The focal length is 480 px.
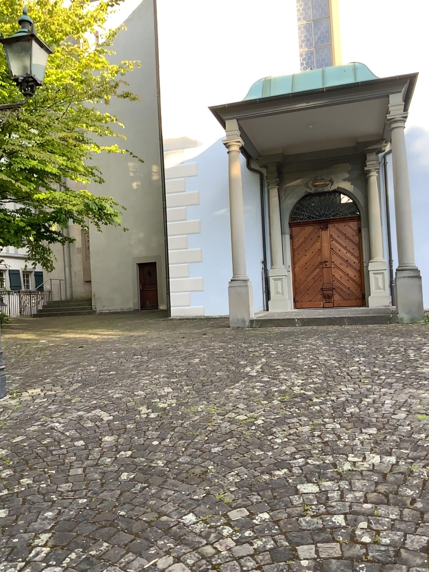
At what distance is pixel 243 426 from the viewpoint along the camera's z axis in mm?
3467

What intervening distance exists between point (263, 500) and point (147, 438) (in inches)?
48.8

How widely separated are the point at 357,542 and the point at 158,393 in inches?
110

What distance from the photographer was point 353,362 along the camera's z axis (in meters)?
4.96

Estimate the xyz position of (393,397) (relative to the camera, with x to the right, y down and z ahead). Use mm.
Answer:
(1421, 933, 3762)

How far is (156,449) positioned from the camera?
3.18m

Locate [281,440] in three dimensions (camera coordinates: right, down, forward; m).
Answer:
(0.45, 1.06, 3.14)

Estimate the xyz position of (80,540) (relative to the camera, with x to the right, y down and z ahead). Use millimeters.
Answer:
(-606, 1188, 2166)

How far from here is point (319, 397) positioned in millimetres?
3959

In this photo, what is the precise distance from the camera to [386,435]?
3.06 m

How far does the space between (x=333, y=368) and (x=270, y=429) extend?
5.38 feet

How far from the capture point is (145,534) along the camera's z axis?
7.18ft

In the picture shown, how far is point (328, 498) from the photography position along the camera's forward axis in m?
2.35

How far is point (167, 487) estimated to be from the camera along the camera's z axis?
262 cm

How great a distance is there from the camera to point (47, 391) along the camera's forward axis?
4.99m
